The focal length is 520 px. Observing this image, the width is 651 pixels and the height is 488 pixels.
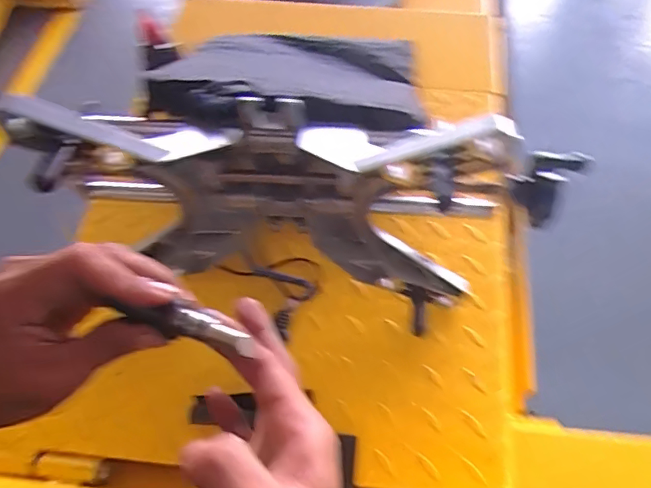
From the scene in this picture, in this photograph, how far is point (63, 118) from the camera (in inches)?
15.29

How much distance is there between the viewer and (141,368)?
53.2cm

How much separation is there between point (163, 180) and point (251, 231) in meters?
0.127

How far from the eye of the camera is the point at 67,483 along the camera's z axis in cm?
48.9

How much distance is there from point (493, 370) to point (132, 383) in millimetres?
361

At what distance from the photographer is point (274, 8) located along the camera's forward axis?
823 mm

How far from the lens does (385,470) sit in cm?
47.4

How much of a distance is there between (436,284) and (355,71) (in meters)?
0.351

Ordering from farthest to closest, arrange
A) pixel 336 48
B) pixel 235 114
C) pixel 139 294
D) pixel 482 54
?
pixel 482 54 → pixel 336 48 → pixel 235 114 → pixel 139 294

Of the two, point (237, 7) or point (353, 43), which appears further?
point (237, 7)

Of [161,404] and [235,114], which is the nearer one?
[235,114]

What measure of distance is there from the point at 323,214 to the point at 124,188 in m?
0.209

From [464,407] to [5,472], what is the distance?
1.419ft

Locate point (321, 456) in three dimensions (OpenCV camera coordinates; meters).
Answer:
(-0.002, 0.102, 0.249)

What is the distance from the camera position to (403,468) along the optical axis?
0.474 metres

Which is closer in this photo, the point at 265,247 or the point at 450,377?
the point at 450,377

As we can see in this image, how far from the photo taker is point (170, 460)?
0.496 metres

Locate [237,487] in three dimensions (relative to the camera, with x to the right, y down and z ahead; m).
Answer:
(-0.036, 0.102, 0.218)

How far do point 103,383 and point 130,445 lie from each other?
0.067 meters

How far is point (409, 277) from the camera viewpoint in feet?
1.696

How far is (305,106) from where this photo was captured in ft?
1.423

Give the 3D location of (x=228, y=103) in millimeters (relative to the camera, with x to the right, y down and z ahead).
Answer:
(-81, -118, 441)

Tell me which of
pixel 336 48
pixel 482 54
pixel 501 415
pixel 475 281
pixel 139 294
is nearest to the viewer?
pixel 139 294
